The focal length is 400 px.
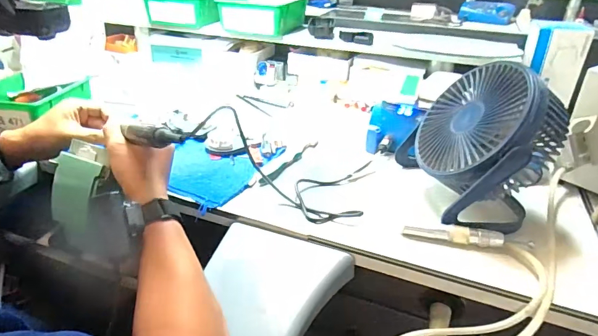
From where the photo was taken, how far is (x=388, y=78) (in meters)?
0.78

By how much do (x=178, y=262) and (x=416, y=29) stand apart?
908 mm

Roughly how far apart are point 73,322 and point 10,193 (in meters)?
0.32

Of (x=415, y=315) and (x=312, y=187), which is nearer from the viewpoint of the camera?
(x=415, y=315)

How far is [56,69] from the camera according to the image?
856 millimetres

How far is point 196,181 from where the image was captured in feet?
1.82

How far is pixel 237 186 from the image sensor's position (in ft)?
1.82

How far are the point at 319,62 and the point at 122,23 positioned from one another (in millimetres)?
525

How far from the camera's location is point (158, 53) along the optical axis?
1.05m

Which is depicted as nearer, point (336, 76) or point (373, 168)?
point (373, 168)

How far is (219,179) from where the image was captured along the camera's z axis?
1.861 ft

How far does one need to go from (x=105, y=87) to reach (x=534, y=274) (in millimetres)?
779

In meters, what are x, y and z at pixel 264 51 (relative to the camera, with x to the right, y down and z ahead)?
(-0.083, -0.275, 0.948)

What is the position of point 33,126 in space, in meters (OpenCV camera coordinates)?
(-0.360, -0.056, 0.529)

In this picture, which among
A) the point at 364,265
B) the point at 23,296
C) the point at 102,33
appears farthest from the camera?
the point at 102,33

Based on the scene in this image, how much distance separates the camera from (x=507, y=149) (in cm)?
44.2

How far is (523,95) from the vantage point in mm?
448

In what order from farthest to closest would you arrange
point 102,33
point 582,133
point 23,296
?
point 102,33
point 23,296
point 582,133

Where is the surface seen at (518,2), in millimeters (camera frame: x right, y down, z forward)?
(1014, -765, 1916)

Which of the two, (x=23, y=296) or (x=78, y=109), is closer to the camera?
(x=78, y=109)

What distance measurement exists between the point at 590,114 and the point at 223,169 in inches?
19.67

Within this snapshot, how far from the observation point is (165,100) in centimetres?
81.3

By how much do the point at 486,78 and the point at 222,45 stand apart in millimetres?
629
